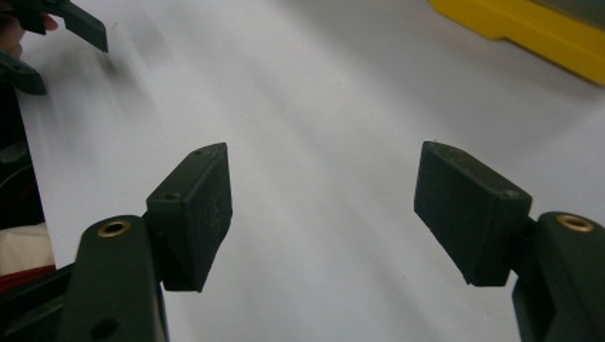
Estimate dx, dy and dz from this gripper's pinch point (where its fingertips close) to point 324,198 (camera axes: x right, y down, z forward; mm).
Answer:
(5, 11, 82)

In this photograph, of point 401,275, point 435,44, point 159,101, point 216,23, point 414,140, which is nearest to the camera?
point 401,275

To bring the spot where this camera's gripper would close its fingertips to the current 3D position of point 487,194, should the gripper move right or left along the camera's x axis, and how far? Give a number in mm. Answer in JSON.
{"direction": "right", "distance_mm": 35}

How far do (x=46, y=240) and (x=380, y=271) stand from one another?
0.310 meters

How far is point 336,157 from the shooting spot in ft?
0.671

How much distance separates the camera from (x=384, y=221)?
7.04 inches

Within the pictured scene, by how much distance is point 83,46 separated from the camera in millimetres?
342

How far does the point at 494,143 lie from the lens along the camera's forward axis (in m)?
0.181

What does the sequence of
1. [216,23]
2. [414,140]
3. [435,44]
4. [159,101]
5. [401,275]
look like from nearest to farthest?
[401,275]
[414,140]
[435,44]
[159,101]
[216,23]

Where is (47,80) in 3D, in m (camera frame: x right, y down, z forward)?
(-0.274, -0.098, 0.332)

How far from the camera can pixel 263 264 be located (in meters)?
0.186

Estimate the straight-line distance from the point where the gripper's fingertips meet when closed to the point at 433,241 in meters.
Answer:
0.089

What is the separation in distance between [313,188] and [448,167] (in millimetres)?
118

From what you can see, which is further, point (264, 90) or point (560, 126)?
point (264, 90)

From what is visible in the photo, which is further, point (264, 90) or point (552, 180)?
point (264, 90)

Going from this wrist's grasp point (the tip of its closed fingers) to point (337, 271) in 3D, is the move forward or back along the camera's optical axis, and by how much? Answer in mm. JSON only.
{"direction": "forward", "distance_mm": 61}

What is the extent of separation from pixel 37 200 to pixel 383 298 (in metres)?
0.450

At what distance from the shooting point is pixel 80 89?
0.311 metres

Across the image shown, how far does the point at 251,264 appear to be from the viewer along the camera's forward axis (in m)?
0.188

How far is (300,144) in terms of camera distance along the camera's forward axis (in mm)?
215

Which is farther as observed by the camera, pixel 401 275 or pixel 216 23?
pixel 216 23

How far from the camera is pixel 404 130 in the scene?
20.0cm

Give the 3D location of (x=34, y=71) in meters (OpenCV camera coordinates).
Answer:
(-0.187, -0.069, 0.215)

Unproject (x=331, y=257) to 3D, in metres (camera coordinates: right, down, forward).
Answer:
(0.017, 0.050, 0.178)

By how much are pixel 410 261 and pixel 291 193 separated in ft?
0.267

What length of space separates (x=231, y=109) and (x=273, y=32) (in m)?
0.083

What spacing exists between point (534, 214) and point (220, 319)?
0.181m
